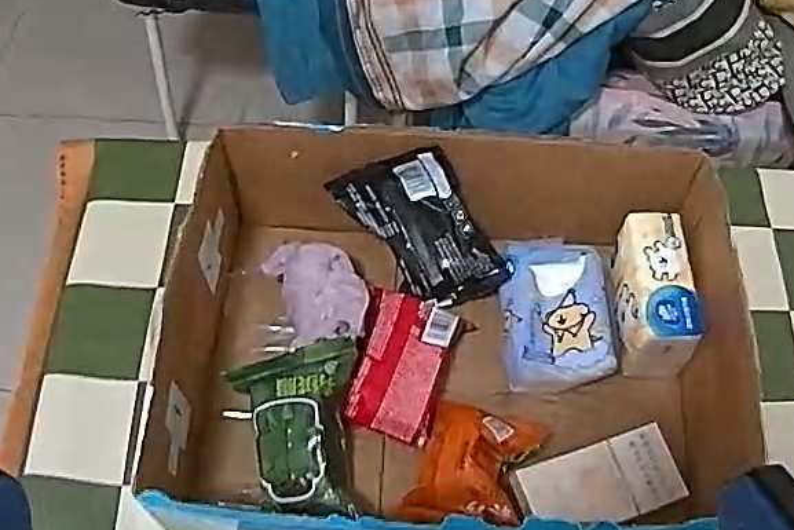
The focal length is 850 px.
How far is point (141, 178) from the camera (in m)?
0.64
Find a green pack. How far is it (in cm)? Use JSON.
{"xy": [292, 438], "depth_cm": 46.1}
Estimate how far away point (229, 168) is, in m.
0.55
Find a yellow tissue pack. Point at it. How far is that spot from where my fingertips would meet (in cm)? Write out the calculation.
Where the fingertips would meet: at (370, 446), depth ≈ 13.1 cm
Yellow tissue pack: at (657, 274), depth ≈ 50.9 cm
Ahead = object depth - fingertip depth = 50.9 - 13.1 = 37.8 cm
Right of the fingertips ≈ 17.9 cm
Down from the fingertips ≈ -0.5 cm
Distance = sqrt(ahead^2 + right^2 + down^2) = sqrt(37.8^2 + 17.9^2 + (-0.5)^2) = 41.8 cm
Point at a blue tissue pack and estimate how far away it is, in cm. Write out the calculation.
Pixel: (553, 318)
Edges: (503, 318), (613, 313)
Size in pixels = sqrt((613 - 503)^2 + (318 - 313)^2) = 110 px
True size ≈ 7.3 cm
Distance from the camera = focal length * true size / size in pixels = 850 * 7.3 / 110 = 56.4 cm
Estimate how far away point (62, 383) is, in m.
0.54
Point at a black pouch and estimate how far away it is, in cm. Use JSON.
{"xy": [416, 220], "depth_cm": 54.7}
